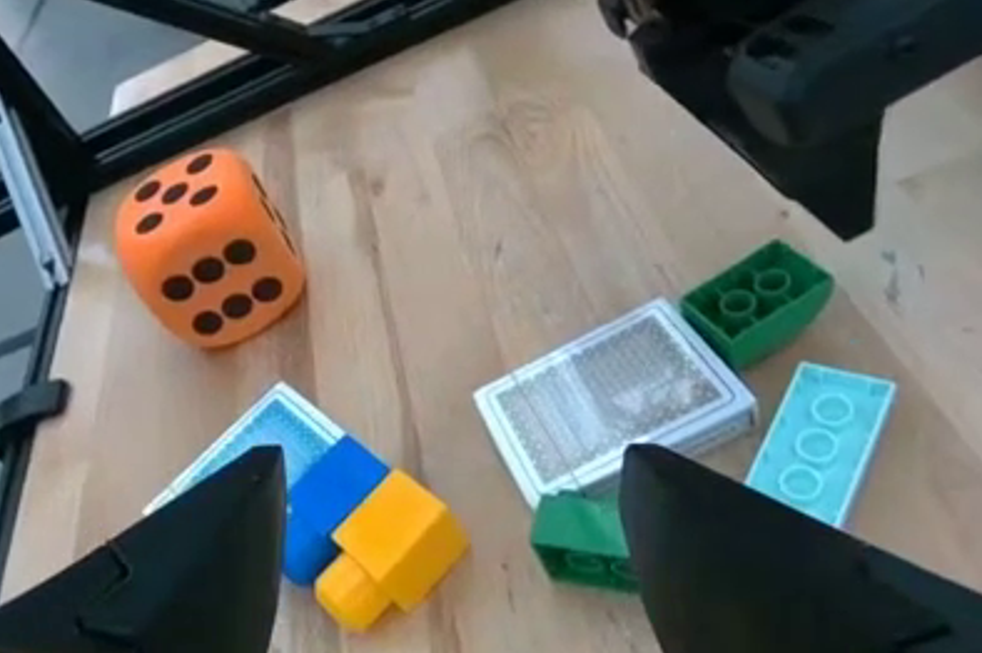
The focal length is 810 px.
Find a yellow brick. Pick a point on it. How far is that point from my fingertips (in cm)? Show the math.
Where the fingertips would meet: at (452, 475), depth ~ 10.9 cm
Yellow brick: at (402, 537), depth ~ 29.8 cm
Ahead = object depth - fingertip depth = 29.8 - 10.9 = 18.9 cm
Right of the fingertips ~ 0.0 cm
Down from the fingertips ~ 5.5 cm
Straight-line distance = sqrt(ahead**2 + right**2 + down**2) = sqrt(18.9**2 + 0.0**2 + 5.5**2) = 19.7 cm
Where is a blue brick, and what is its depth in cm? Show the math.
Position in the image: (335, 484)
Edges: (297, 524), (366, 452)
Span in the image = sqrt((366 - 297)**2 + (524 - 452)**2) = 100 px
Physical span ~ 4.0 cm
Depth = focal length * physical span / span in the image = 810 * 4.0 / 100 = 32.4 cm
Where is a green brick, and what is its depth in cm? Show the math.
Position in the image: (756, 305)
Edges: (705, 339), (819, 268)
Span in the image = sqrt((819 - 705)**2 + (339 - 268)**2) = 134 px
Physical span ~ 5.3 cm
Depth = focal length * physical span / span in the image = 810 * 5.3 / 134 = 32.0 cm
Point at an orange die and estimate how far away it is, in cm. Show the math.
Position in the image: (208, 255)
Edges: (156, 170), (258, 332)
Span in the image = sqrt((258 - 156)**2 + (332 - 170)**2) = 191 px
Physical span ~ 10.7 cm
Depth = focal length * physical span / span in the image = 810 * 10.7 / 191 = 45.4 cm
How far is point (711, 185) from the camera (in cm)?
39.3
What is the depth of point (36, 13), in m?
3.837
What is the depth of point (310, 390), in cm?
41.3
